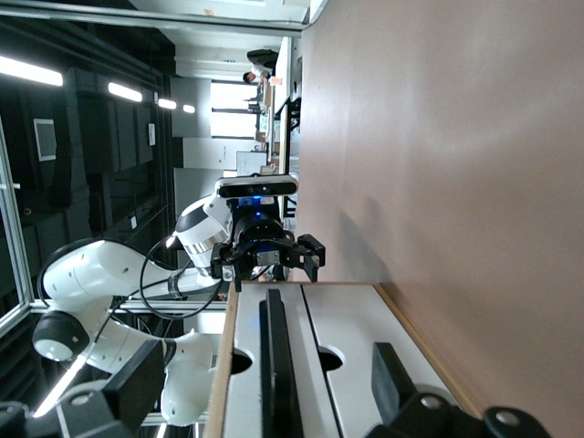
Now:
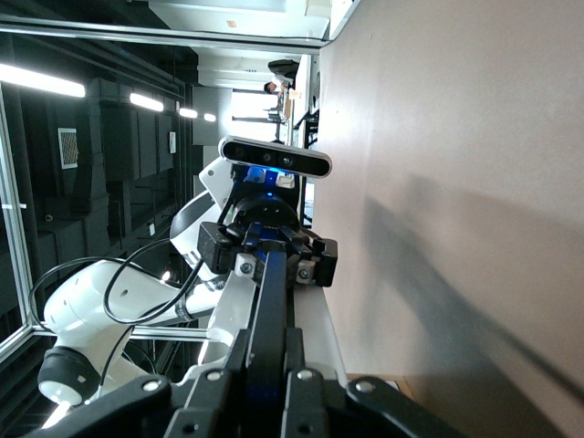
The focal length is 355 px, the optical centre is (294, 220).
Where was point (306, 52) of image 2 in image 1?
[287, 34]
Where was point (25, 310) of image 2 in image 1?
[21, 289]
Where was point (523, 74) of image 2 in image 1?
[449, 27]
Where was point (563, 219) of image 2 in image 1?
[470, 115]
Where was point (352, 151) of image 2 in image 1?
[333, 118]
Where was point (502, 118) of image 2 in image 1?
[438, 59]
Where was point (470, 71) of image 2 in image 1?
[419, 31]
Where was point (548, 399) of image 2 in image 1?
[464, 233]
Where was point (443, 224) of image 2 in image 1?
[403, 149]
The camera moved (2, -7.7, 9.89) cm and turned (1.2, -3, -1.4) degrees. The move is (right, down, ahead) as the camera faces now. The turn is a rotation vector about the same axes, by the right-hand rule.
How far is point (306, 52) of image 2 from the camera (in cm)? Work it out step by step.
In image 1: (287, 34)
Lens distortion: small
With the camera's turn undone = (287, 34) rotated by (-1.2, 3, 1.4) degrees = (310, 43)
Parallax in y = 43 - 52 = -9 px, too small to triangulate
Depth by eye ≈ 126.6 cm
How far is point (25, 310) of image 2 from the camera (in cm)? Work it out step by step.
In image 1: (21, 289)
Lens distortion: small
With the camera's turn undone = (21, 289) rotated by (-1.2, 3, 1.4) degrees = (47, 288)
Parallax in x = 47 - 25 = 22 px
Pixels from centre = 47 - 294 = -247 px
Depth = (focal length × move right - pixels from centre × move ahead) / parallax = (355 × 2 - (-247) × 9.89) / 22 = (710 - (-2442.83)) / 22 = 3152.83 / 22 = 143.3 cm
